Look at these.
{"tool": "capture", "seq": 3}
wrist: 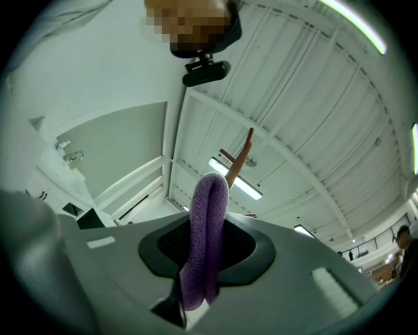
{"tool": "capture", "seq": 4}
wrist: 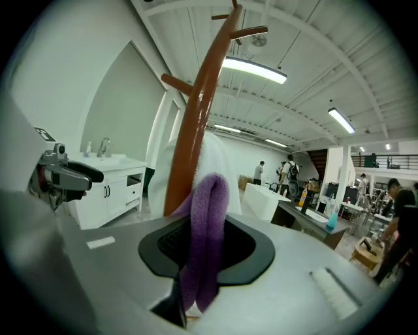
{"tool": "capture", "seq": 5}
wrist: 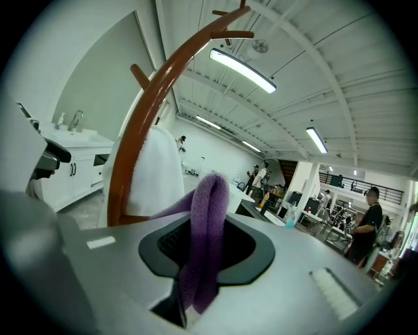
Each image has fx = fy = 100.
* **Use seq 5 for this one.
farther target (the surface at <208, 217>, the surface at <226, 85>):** The surface at <226, 85>.
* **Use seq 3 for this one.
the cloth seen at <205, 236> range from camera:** 7 centimetres.
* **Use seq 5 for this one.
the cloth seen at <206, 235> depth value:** 7 centimetres.
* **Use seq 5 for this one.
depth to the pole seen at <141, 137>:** 12 centimetres.
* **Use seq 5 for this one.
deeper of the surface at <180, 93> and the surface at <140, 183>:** The surface at <180, 93>.
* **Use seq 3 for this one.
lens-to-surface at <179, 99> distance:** 164 centimetres.
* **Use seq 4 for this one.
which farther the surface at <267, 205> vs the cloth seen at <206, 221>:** The surface at <267, 205>.
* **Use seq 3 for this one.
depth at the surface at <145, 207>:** 319 centimetres.
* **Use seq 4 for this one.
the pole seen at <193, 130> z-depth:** 11 centimetres.
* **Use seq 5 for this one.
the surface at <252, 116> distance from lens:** 276 centimetres.
